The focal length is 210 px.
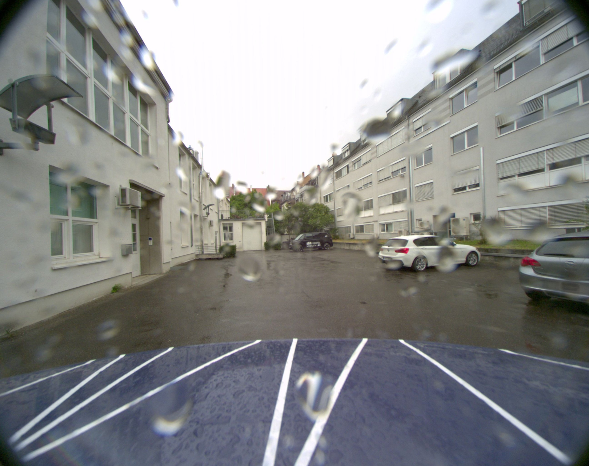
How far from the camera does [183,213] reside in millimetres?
14134

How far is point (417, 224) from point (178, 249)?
19947 mm

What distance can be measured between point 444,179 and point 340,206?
1731cm

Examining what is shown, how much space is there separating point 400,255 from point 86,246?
405 inches

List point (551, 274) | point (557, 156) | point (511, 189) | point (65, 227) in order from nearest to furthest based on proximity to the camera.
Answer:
1. point (551, 274)
2. point (65, 227)
3. point (557, 156)
4. point (511, 189)

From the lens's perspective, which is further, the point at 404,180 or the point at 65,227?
the point at 404,180

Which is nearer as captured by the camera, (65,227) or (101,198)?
(65,227)

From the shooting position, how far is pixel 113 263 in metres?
6.06

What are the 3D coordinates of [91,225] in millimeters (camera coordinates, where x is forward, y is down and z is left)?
(5720, -283, 5641)

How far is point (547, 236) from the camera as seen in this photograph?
11365 mm

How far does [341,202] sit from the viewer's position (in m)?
32.9

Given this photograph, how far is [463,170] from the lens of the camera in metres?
15.4

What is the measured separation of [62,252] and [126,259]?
1.75m

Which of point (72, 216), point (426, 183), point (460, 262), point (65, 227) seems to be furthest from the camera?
point (426, 183)

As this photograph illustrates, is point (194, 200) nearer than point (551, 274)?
No

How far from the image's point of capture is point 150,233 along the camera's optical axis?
8919mm

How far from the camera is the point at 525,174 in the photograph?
12.2m

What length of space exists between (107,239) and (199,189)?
40.2 ft

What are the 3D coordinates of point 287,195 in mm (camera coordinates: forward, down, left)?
(55605, -10671, 2110)

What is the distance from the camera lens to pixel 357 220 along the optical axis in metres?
28.9

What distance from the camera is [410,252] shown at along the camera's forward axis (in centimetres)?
801

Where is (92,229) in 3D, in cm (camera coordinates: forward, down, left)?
(579, -16, 569)

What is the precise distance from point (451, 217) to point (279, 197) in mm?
58602
